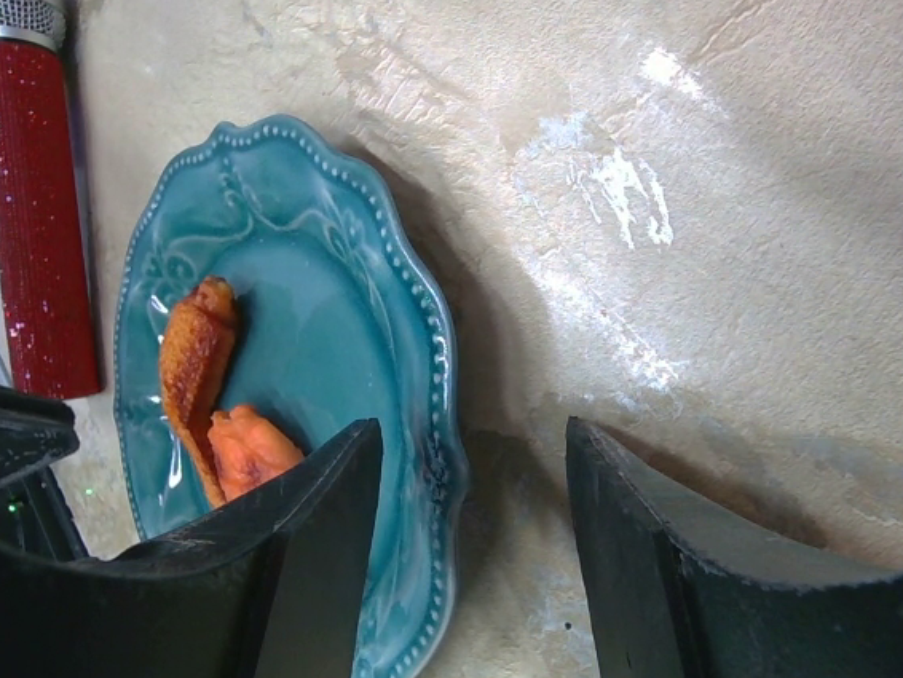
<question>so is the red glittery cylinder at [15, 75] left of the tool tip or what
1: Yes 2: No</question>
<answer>1</answer>
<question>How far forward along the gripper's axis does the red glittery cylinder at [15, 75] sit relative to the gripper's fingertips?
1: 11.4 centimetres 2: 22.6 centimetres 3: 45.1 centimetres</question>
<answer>2</answer>
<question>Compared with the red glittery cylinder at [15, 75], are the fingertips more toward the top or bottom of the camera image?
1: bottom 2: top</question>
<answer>1</answer>
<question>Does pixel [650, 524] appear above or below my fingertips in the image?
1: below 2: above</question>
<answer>1</answer>
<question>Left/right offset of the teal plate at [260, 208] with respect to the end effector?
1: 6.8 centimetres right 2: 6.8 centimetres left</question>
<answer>2</answer>
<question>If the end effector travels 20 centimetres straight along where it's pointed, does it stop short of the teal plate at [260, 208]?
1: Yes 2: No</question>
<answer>2</answer>
